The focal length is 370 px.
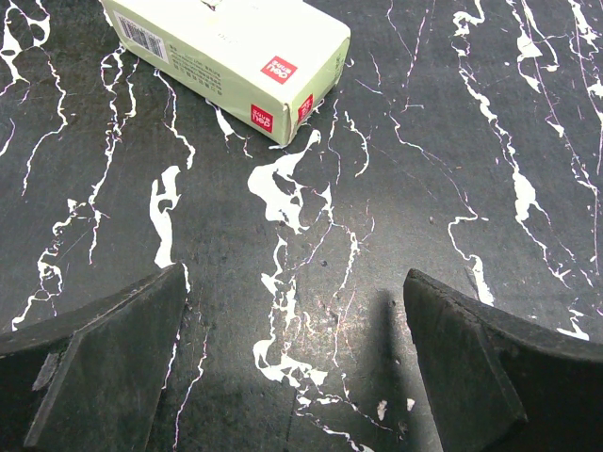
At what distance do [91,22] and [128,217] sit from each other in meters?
0.129

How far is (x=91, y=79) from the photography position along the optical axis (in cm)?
19.5

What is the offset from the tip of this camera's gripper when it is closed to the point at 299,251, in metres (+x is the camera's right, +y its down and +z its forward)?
(0.004, -0.008, 0.017)

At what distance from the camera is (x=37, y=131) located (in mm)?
181

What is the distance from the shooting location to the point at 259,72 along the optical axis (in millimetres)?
161

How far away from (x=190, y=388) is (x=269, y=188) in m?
0.093

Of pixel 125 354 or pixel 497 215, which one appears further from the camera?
pixel 497 215

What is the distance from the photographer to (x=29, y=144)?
17.8 centimetres

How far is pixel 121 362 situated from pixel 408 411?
109 mm

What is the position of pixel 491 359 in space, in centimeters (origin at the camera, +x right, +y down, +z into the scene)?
(4.3, 2.9, 8.0)

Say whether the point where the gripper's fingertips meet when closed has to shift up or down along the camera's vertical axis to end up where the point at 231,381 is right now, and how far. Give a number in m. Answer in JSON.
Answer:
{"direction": "down", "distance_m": 0.041}

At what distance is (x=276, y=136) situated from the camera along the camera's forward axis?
180 mm

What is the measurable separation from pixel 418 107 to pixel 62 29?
0.674 ft

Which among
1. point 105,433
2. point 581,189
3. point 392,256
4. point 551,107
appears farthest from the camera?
point 551,107

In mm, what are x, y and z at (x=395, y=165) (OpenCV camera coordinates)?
(51, -32, 188)

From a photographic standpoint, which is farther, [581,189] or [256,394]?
[581,189]

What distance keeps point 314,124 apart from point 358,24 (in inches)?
3.26

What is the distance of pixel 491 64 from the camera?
221mm

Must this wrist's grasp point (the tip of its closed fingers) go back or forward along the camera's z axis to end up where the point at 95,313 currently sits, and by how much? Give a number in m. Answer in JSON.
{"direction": "back", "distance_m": 0.056}

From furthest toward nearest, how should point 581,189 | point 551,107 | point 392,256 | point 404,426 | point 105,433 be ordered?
point 551,107 > point 581,189 > point 392,256 > point 404,426 > point 105,433

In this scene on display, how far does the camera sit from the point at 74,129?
18.2cm

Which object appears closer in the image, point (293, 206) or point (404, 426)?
point (404, 426)

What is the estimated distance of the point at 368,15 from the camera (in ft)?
0.753

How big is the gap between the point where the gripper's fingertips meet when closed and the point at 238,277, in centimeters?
2.5

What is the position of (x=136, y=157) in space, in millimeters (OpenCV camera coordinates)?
(-77, -34, 179)

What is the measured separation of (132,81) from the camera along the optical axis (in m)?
0.197

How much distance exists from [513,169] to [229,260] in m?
0.154
